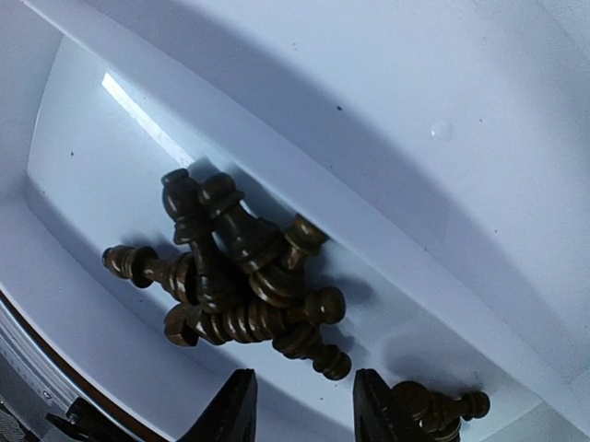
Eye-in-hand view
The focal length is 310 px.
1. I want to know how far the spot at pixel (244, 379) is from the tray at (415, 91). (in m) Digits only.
0.094
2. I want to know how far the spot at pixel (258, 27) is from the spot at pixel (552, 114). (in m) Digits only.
0.084
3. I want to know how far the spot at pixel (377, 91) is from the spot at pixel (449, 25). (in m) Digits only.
0.027
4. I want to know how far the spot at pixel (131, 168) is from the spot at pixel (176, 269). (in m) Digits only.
0.038
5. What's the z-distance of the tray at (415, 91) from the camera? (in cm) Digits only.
7.0
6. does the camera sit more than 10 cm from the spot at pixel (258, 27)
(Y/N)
N.
